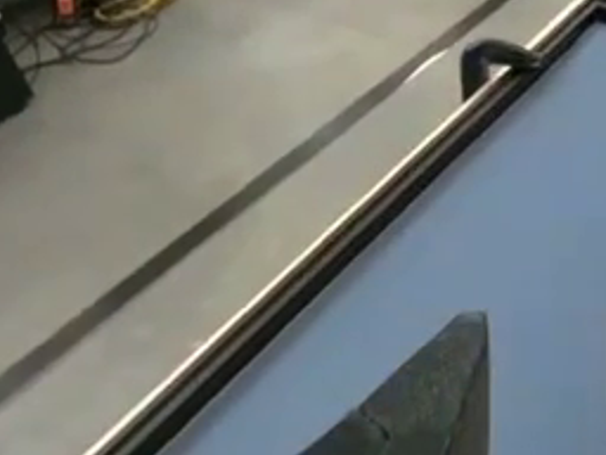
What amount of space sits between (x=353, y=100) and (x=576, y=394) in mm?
2013

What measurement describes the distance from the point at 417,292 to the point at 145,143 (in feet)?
6.600

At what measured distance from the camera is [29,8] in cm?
319.2

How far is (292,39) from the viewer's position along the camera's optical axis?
2.802m

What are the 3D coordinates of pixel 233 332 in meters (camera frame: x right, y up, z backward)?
(-0.045, -0.072, -0.555)

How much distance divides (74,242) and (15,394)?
1.581 ft

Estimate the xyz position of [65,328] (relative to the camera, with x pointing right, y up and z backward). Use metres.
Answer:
(-0.528, -0.230, -1.934)

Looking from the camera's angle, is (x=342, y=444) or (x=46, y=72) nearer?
(x=342, y=444)

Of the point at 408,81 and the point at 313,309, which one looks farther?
the point at 408,81

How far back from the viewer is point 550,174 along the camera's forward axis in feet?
2.010

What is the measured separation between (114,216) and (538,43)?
1.656 m

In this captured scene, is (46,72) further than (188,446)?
Yes

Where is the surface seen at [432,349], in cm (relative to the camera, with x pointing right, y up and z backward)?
(1.5, -1.4, -9.1)

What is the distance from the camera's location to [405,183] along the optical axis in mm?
630

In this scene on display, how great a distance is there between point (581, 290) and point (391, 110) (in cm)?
185.8

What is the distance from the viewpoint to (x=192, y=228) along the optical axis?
2106 mm

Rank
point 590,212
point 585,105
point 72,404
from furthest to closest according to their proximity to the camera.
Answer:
1. point 72,404
2. point 585,105
3. point 590,212

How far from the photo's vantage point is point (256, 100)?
2.537m

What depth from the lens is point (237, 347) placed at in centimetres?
54.7

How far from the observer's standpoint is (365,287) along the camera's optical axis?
57.3 centimetres

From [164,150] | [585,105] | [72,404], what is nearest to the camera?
[585,105]

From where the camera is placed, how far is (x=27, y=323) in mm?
1972

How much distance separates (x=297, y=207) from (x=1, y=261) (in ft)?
2.494
